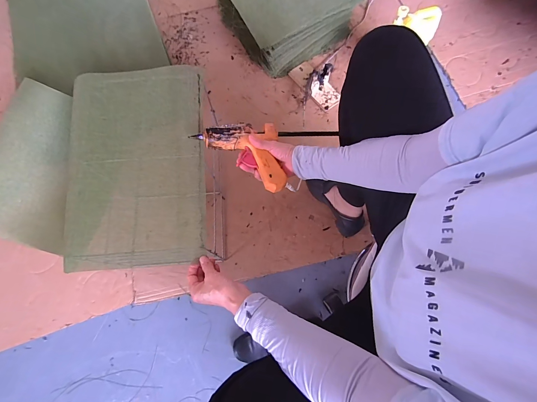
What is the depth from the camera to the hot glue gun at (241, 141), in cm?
56.2
